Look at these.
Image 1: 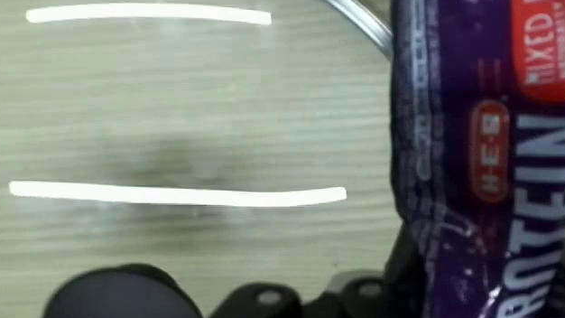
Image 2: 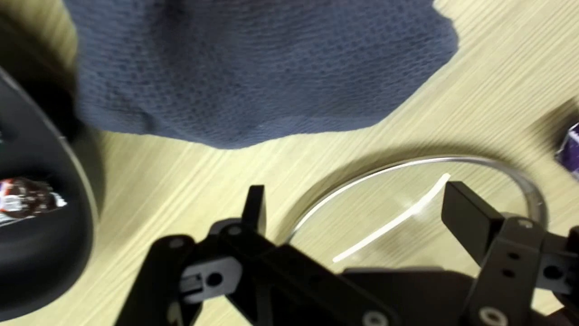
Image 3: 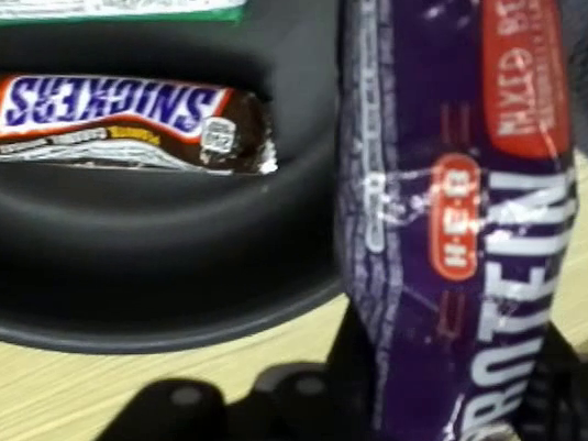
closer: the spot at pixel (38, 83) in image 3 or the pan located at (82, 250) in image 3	spot at pixel (38, 83) in image 3
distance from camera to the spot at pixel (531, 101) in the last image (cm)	11.7
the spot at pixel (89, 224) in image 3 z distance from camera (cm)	33.7
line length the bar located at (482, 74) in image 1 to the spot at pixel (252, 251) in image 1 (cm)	20.7
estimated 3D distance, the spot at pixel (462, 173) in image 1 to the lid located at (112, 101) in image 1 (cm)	19.2
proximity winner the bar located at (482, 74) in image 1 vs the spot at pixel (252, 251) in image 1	bar located at (482, 74) in image 1
